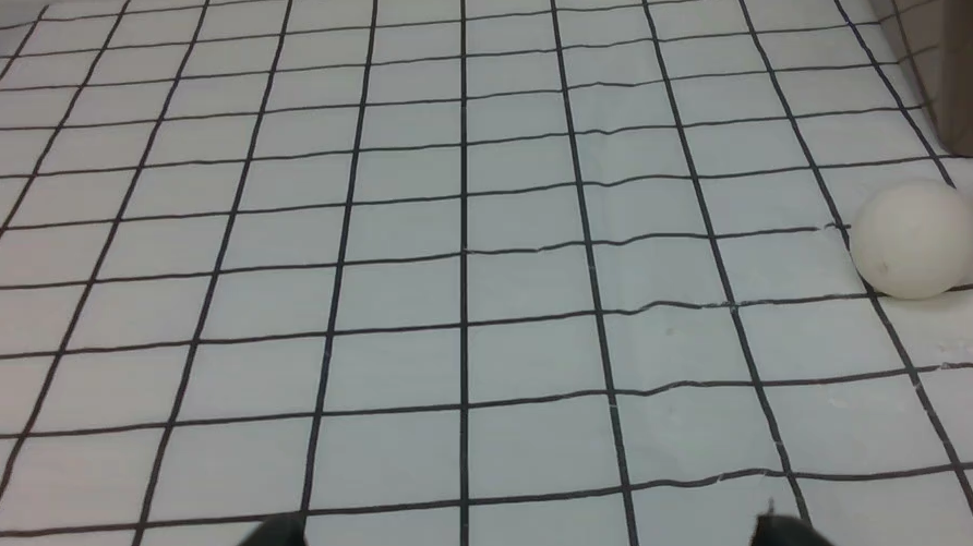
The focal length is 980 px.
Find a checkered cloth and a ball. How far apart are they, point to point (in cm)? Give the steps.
Checkered cloth: pixel (228, 284), depth ≈ 34.6 cm
Ball: pixel (912, 227), depth ≈ 31.5 cm
Difference in the image plane ≈ 22.8 cm
Depth difference = 34.6 - 31.5 = 3.1 cm
Distance = sqrt(difference in the image plane^2 + depth difference^2) = sqrt(22.8^2 + 3.1^2) = 23.0 cm
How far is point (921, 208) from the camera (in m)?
0.32
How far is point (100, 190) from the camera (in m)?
0.39
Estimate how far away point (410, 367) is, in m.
0.32
